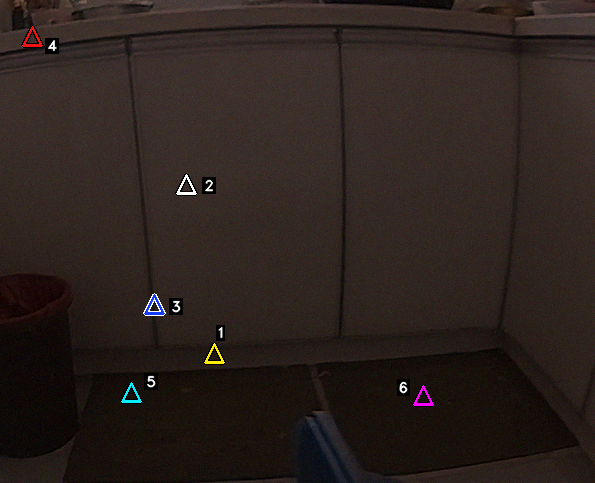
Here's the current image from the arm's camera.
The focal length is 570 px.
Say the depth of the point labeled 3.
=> 115.5cm
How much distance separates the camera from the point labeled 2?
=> 108.4cm
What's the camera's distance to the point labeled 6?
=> 116.7cm
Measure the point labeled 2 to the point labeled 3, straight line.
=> 26.6cm
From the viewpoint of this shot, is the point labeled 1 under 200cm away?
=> yes
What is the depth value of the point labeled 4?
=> 93.4cm
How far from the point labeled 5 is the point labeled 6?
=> 62.9cm
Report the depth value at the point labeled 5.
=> 115.1cm
